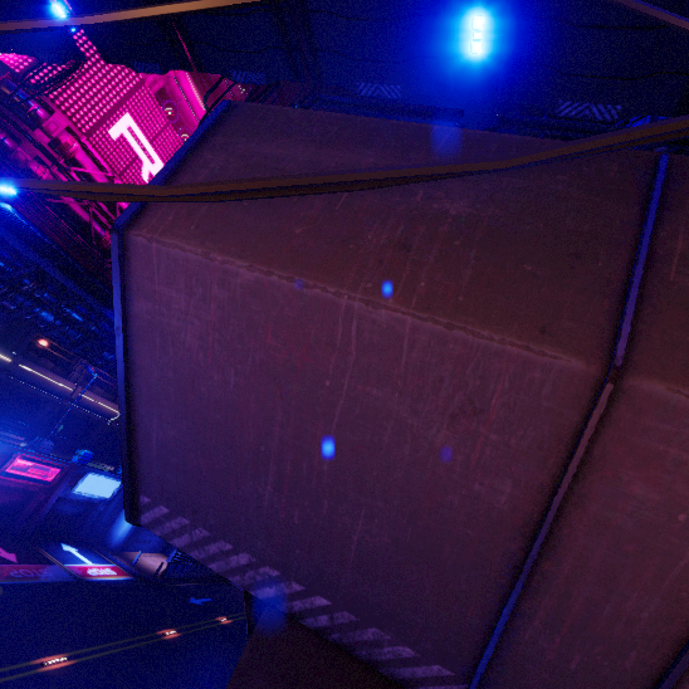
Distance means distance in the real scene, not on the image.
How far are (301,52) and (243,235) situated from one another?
30.9 ft

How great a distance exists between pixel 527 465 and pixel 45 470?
1167 inches

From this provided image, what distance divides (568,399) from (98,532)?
3589 cm

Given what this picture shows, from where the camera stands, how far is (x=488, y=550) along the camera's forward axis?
4.04m

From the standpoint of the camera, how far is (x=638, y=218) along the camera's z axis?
12.5 feet

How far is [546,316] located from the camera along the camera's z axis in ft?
11.6

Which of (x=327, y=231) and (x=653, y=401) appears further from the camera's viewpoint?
(x=327, y=231)

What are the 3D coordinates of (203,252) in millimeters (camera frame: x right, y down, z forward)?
(-1645, -1075, 4833)

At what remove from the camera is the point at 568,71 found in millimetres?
8646

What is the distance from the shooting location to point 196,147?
5.91m

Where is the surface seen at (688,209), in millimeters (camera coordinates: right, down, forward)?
(3303, -1293, 3754)

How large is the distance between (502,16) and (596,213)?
61958 millimetres

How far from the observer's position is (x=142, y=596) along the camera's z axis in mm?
24851

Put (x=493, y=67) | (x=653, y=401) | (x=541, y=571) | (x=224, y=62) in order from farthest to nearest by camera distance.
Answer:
(x=493, y=67) > (x=224, y=62) > (x=541, y=571) > (x=653, y=401)

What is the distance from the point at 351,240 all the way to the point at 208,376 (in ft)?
8.35

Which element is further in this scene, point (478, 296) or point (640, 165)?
point (640, 165)

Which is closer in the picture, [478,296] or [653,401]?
[653,401]

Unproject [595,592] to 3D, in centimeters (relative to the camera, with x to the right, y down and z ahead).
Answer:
(238, 236, 364)

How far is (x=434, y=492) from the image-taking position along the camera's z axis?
13.7ft

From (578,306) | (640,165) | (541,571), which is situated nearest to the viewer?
(578,306)

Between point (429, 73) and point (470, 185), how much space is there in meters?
7.48

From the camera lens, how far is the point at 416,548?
4449 mm

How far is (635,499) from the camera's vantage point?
3.29 meters
